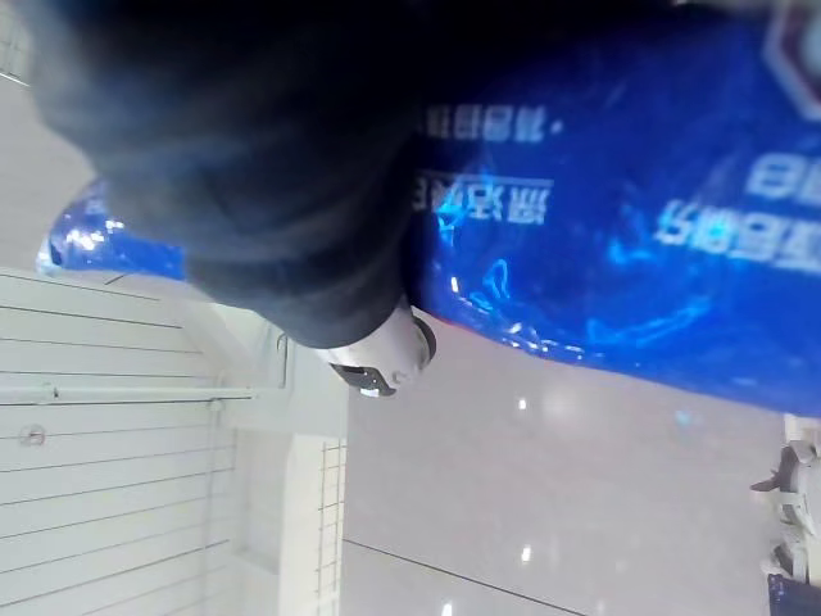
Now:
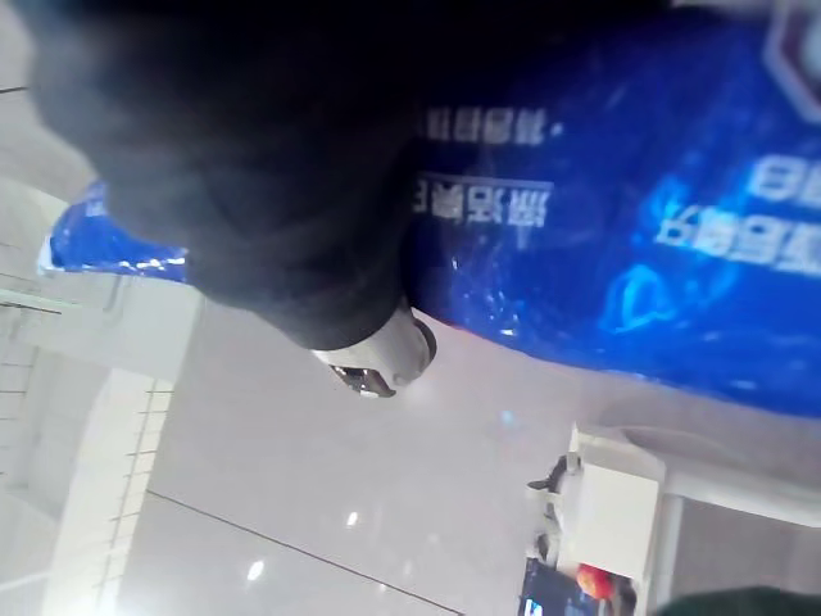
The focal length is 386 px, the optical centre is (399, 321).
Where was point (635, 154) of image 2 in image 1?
on the gripper
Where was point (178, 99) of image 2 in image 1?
on the gripper
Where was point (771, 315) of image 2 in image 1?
on the gripper
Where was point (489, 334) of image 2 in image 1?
on the gripper
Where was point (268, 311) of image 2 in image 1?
on the gripper
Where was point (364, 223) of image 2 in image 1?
on the gripper
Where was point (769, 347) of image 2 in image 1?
on the gripper
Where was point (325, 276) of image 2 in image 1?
on the gripper
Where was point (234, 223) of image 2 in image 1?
on the gripper
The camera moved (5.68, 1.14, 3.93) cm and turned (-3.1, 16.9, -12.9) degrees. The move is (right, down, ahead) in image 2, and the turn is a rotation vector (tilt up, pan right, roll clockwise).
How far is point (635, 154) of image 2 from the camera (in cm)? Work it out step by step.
Same point in image 1: it moves with the camera, so can't triangulate
Depth ~ 5.3 cm
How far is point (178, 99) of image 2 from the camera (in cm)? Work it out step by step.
Same point in image 1: it moves with the camera, so can't triangulate
Depth ~ 4.4 cm
